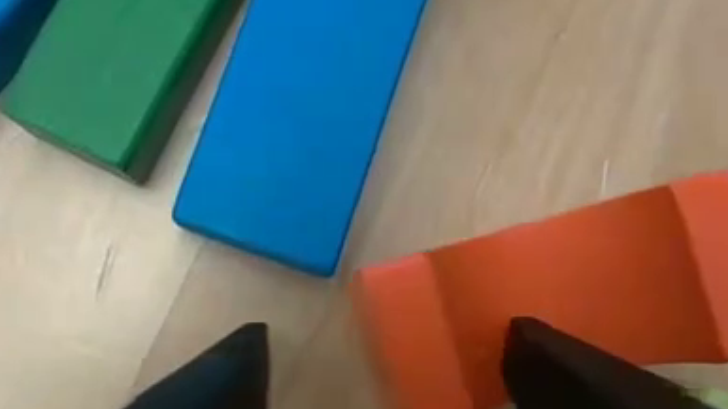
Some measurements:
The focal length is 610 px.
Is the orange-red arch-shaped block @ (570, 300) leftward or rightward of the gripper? right
